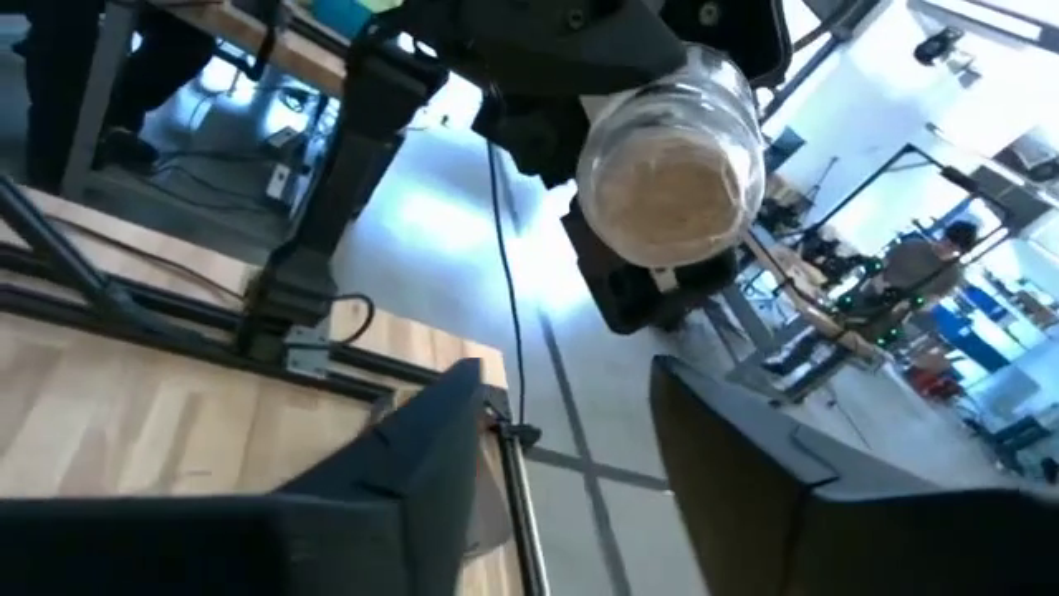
The tan lid width?
~32 millimetres
